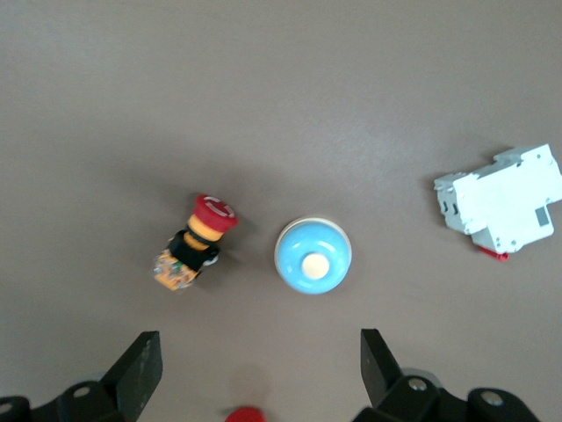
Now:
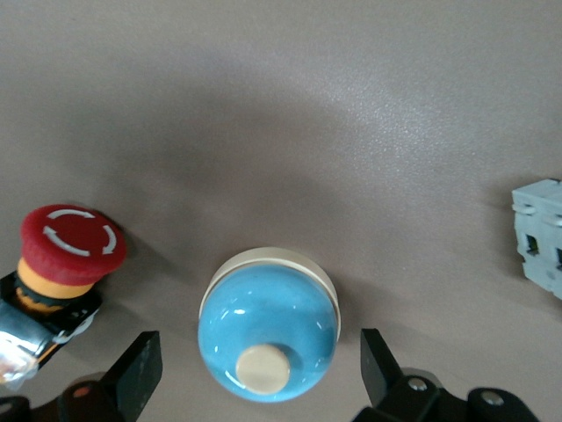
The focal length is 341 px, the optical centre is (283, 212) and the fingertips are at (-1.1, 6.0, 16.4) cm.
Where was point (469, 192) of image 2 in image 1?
[412, 182]
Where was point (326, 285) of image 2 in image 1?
[341, 231]
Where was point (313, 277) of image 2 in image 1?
[334, 226]
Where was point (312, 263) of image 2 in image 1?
[332, 221]
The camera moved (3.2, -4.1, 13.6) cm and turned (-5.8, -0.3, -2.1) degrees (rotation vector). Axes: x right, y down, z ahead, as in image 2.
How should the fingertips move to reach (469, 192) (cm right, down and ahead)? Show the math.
Match in image 1: (412, 182)
Lens distortion: small
Without the rotation = (412, 182) rotated by (5.8, 0.3, 2.1) degrees = (417, 152)
Shift in x = 417 - 469 = -52 px
Pixels from centre = 417 - 283 = 134 px
Depth = (focal length × move right - pixels from centre × move ahead) / shift = (341 × 3.2 - 134 × 13.6) / (-52) = (1091.2 - 1822.4) / (-52) = -731.2 / (-52) = 14.1 cm
Right of the camera = (x - centre x) × depth / focal length = (469 - 283) × 14.1 / 341 = 7.7 cm
Down from the camera = (y - centre y) × depth / focal length = (192 - 212) × 14.1 / 341 = -0.8 cm
From the fingertips = (right, down, depth) - fingertips = (7.7, -0.8, 14.1) - (-1.1, 6.0, 16.4) = (8.8, -6.8, -2.3) cm
Between the fingers? no
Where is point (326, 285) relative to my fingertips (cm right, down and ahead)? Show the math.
Match in image 1: (341, 231)
Lens distortion: small
Without the rotation = (341, 231) rotated by (5.8, 0.3, 2.1) degrees = (343, 199)
Shift in y = 199 - 285 = -86 px
Pixels from centre = 199 - 212 = -13 px
Depth = (focal length × move down - pixels from centre × move ahead) / shift = (341 × (-4.1) - (-13) × 13.6) / (-86) = (-1398.1 - (-176.8)) / (-86) = -1221.3 / (-86) = 14.2 cm
Right of the camera = (x - centre x) × depth / focal length = (326 - 283) × 14.2 / 341 = 1.8 cm
Down from the camera = (y - centre y) × depth / focal length = (285 - 212) × 14.2 / 341 = 3.0 cm
From the fingertips = (right, down, depth) - fingertips = (1.8, 3.0, 14.2) - (-1.1, 6.0, 16.4) = (2.9, -3.0, -2.2) cm
Between the fingers? no
